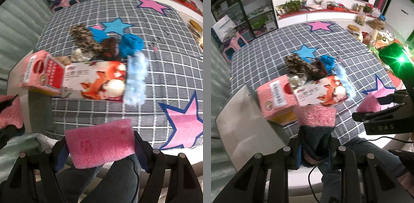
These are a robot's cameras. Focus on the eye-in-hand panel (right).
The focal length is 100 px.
Could you estimate how far the pink cuff near (316,116) is from the camera?
Answer:
~91 mm
Point (248,90) is how far from the camera?
Answer:
~291 mm
how much further is point (332,84) than point (259,159) from the cam
Answer:
~234 mm
Distance from camera: which is greater, point (343,116) or point (372,102)?
Answer:
point (343,116)
Looking at this photo, what's the depth of point (265,53)?
Answer:
~432 mm
How far away from the viewer does point (248,54) sit?
Answer:
~438 mm
